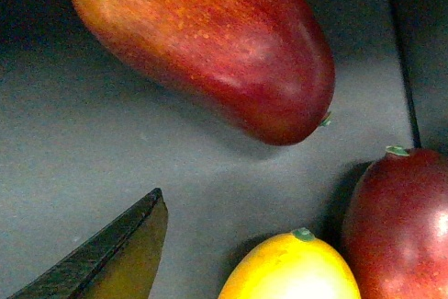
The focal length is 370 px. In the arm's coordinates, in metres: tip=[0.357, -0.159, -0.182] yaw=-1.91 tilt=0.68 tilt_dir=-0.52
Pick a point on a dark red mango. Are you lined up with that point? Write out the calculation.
Dark red mango: pixel (415, 242)
Going straight down, the gripper lands at: (271, 186)
Offset right in the picture ≈ 0.046 m
Offset up in the picture ≈ -0.018 m
Picture right, in the arm's axes = (cos(yaw), sin(yaw)) = (cos(-1.91), sin(-1.91)) = (-0.333, -0.943)
Picture up, in the arm's axes = (-sin(yaw), cos(yaw)) = (0.943, -0.333)
Move = offset right × picture right + offset up × picture up = 0.046 × (-0.333, -0.943) + (-0.018) × (0.943, -0.333) = (-0.032, -0.037) m
New position = tip + move = (0.357, -0.159) + (-0.032, -0.037) = (0.325, -0.196) m
Distance to move = √((-0.032)² + (-0.037)²) = 0.049 m
Lined up (within 0.02 m)? 0.049 ≥ 0.02, so no
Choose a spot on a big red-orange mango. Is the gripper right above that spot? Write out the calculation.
Big red-orange mango: pixel (205, 19)
Going straight down, the gripper lands at: (271, 186)
Offset right in the picture ≈ -0.030 m
Offset up in the picture ≈ 0.055 m
Picture right, in the arm's axes = (cos(yaw), sin(yaw)) = (cos(-1.91), sin(-1.91)) = (-0.333, -0.943)
Picture up, in the arm's axes = (-sin(yaw), cos(yaw)) = (0.943, -0.333)
Move = offset right × picture right + offset up × picture up = -0.030 × (-0.333, -0.943) + 0.055 × (0.943, -0.333) = (0.062, 0.010) m
New position = tip + move = (0.357, -0.159) + (0.062, 0.010) = (0.419, -0.149) m
Distance to move = √(0.062² + 0.010²) = 0.063 m
Lined up (within 0.02 m)? 0.063 ≥ 0.02, so no
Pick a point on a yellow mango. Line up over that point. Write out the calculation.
Yellow mango: pixel (291, 288)
Going straight down, the gripper lands at: (271, 186)
Offset right in the picture ≈ 0.001 m
Offset up in the picture ≈ -0.031 m
Picture right, in the arm's axes = (cos(yaw), sin(yaw)) = (cos(-1.91), sin(-1.91)) = (-0.333, -0.943)
Picture up, in the arm's axes = (-sin(yaw), cos(yaw)) = (0.943, -0.333)
Move = offset right × picture right + offset up × picture up = 0.001 × (-0.333, -0.943) + (-0.031) × (0.943, -0.333) = (-0.030, 0.009) m
New position = tip + move = (0.357, -0.159) + (-0.030, 0.009) = (0.327, -0.150) m
Distance to move = √((-0.030)² + 0.009²) = 0.031 m
Already lined up (within 0.02 m)? 0.031 ≥ 0.02, so no
